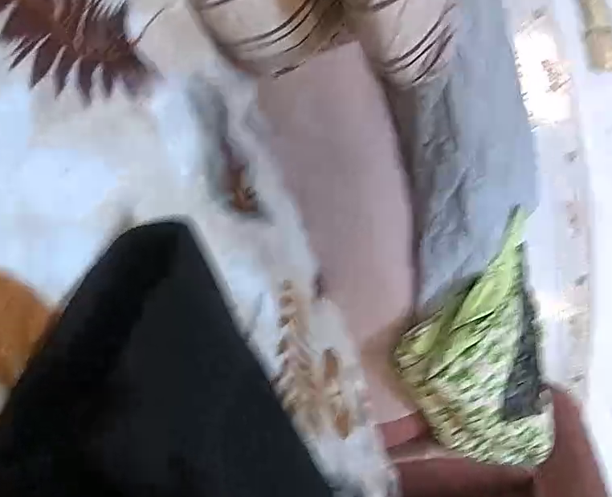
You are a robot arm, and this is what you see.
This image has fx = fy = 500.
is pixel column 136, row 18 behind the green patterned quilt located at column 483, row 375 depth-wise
No
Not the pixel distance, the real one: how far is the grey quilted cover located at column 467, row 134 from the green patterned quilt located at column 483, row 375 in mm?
370 millimetres
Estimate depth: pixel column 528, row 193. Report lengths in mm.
865 millimetres
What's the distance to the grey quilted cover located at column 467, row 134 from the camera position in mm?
687 millimetres
